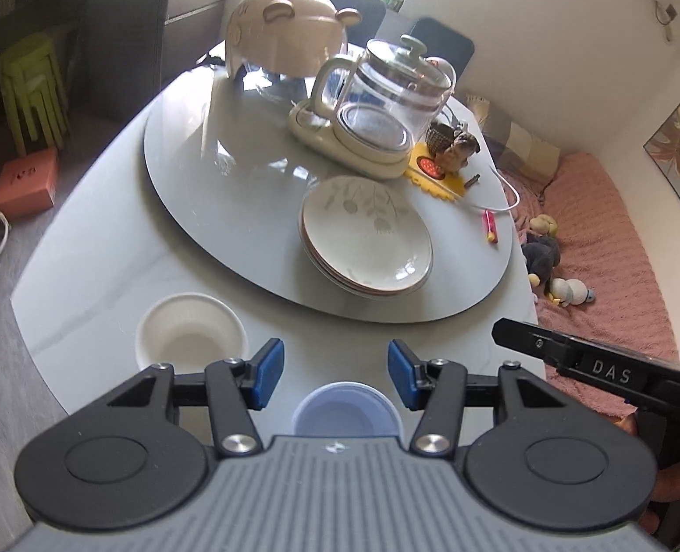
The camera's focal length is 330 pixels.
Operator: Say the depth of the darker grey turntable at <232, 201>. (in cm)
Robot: About 43 cm.
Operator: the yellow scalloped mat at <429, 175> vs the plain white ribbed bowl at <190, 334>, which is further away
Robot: The yellow scalloped mat.
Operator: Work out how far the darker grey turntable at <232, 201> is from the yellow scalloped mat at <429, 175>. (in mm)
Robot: About 395 mm.
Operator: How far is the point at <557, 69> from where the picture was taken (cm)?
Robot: About 128 cm.
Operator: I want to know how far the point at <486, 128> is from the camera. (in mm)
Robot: About 1528 mm.
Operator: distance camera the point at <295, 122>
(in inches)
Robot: About 20 in.
